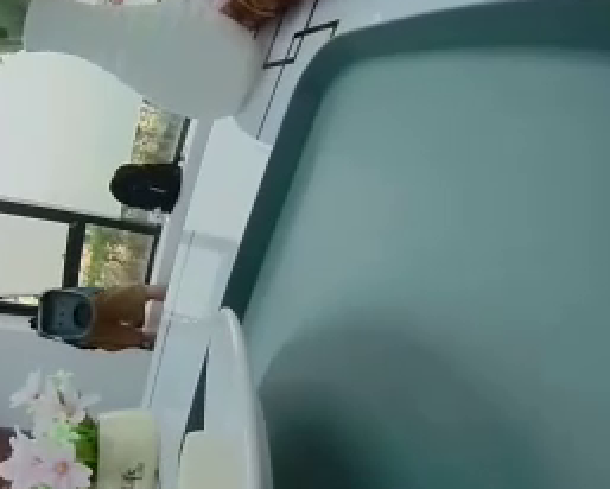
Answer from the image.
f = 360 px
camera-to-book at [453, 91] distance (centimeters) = book not visible
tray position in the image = [587, 259]
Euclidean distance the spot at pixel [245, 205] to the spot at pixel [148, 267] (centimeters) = 290
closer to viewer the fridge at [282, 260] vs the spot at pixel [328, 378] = no fridge in this image
